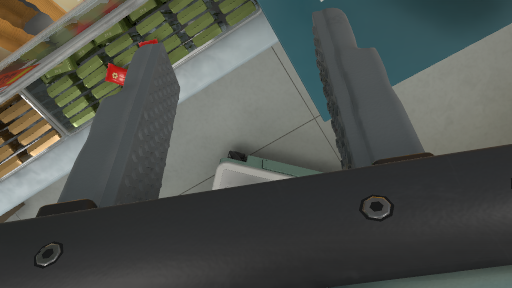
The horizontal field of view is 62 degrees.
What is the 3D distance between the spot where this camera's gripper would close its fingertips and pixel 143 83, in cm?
3.9

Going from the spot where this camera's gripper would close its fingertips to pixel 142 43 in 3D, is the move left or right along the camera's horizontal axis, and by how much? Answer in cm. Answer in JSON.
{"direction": "left", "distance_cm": 18.8}

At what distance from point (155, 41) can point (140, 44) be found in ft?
0.087

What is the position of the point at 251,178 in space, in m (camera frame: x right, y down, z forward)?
(-0.012, 0.093, 1.142)

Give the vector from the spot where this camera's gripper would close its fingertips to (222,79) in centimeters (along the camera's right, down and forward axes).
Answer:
(-9.1, -15.3, 106.8)

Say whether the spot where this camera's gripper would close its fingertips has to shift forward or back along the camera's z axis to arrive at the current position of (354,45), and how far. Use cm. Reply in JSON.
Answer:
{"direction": "back", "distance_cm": 3.0}

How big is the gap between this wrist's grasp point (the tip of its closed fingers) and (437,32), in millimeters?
145

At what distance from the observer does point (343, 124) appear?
95mm

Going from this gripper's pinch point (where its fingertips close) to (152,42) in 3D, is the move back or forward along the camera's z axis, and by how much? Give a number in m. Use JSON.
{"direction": "forward", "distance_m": 0.572}

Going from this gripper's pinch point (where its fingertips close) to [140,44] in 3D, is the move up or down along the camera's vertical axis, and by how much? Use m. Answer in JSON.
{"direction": "up", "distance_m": 0.137}

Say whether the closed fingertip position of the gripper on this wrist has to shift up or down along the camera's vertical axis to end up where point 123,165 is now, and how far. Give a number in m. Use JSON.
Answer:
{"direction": "down", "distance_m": 0.037}

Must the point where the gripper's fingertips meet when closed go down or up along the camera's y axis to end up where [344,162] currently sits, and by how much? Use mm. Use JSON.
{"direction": "down", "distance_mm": 37}

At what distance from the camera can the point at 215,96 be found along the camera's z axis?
1.236 metres

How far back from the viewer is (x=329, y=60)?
11.6 cm

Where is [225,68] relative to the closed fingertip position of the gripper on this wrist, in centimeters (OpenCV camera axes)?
(-5.3, -11.1, 65.6)

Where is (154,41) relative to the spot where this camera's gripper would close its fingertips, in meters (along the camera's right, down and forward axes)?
(-0.167, -0.142, 0.571)

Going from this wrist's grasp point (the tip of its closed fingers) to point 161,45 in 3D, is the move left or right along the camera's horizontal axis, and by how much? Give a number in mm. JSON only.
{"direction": "left", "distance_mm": 27}

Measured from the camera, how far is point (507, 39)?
1.140 meters
